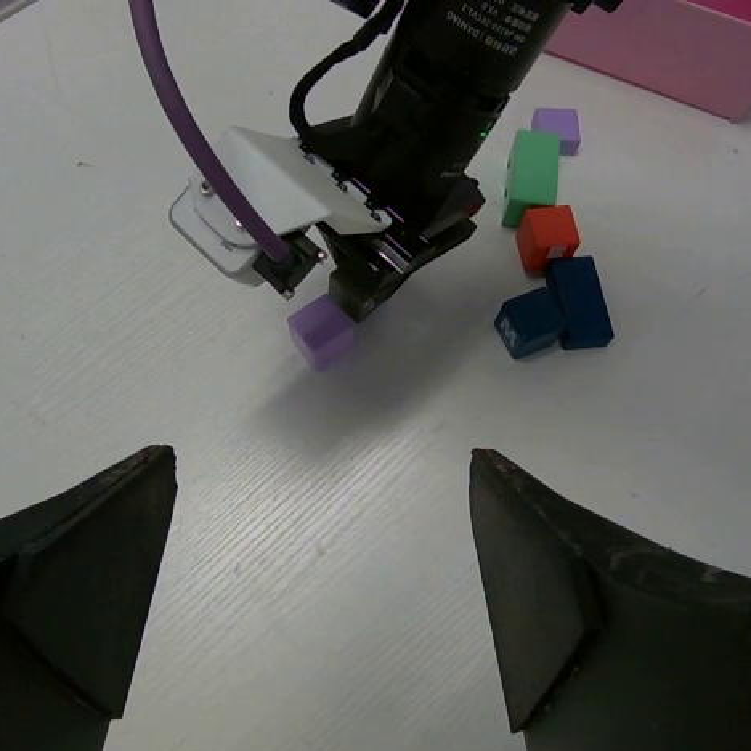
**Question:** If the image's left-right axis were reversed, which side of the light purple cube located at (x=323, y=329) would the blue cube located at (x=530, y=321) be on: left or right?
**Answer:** left

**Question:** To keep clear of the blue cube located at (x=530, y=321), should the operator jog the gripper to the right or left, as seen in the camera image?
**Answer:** left

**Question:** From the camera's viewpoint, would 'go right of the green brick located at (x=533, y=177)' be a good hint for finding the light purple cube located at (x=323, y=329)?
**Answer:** no

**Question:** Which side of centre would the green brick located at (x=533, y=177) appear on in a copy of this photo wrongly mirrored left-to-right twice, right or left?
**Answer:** right

